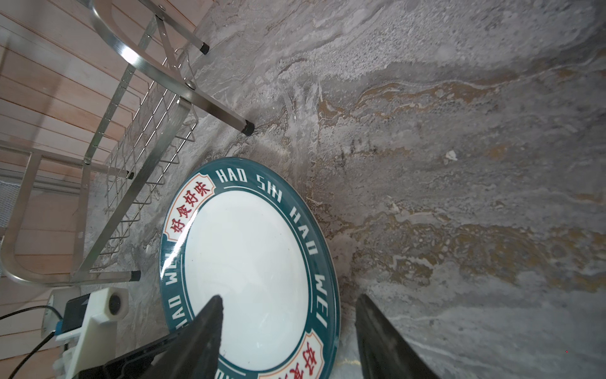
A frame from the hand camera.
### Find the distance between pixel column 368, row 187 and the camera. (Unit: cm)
16.0 cm

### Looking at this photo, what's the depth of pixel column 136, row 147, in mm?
507 mm

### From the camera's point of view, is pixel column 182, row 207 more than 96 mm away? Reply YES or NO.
YES

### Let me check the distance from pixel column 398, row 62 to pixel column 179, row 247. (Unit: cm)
27.3 cm

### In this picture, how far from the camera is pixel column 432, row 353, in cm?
12.0 cm

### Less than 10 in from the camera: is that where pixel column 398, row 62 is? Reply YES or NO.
YES

